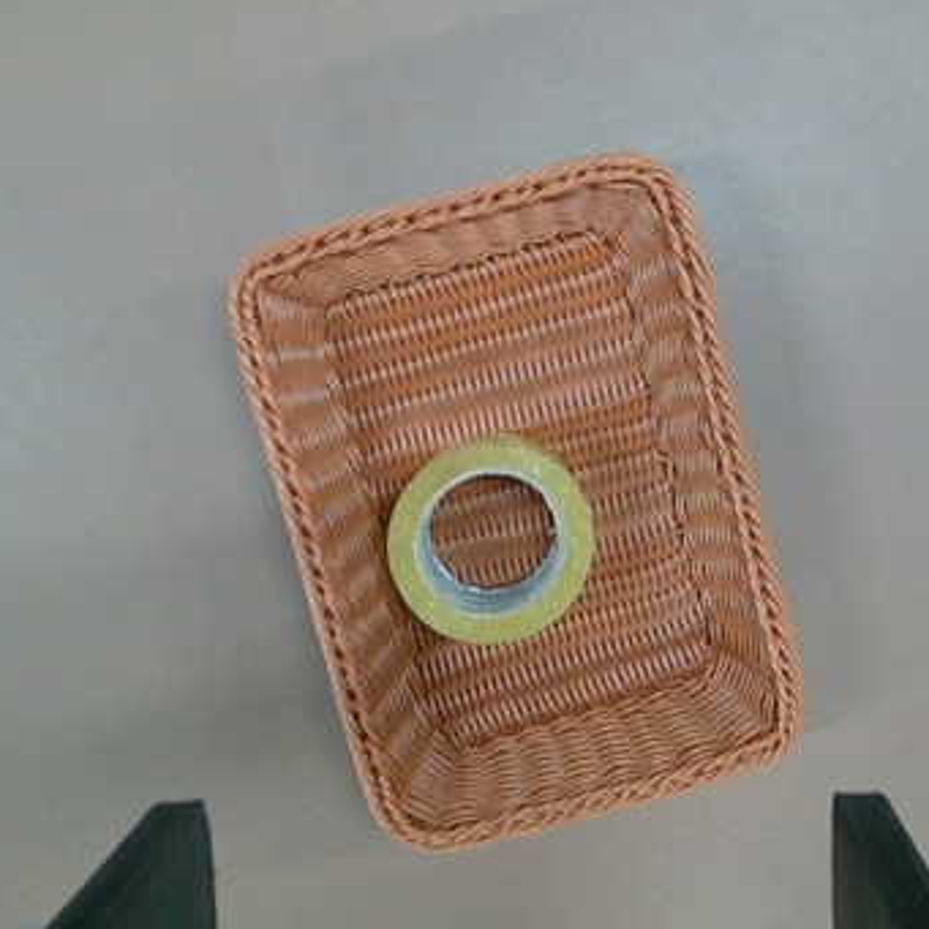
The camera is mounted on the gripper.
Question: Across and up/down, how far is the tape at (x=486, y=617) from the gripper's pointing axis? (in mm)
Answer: 45 millimeters left, then 93 millimeters down.

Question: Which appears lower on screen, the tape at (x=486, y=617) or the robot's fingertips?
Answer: The robot's fingertips.

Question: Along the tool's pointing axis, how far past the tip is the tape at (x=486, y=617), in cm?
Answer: About 41.8 centimeters.

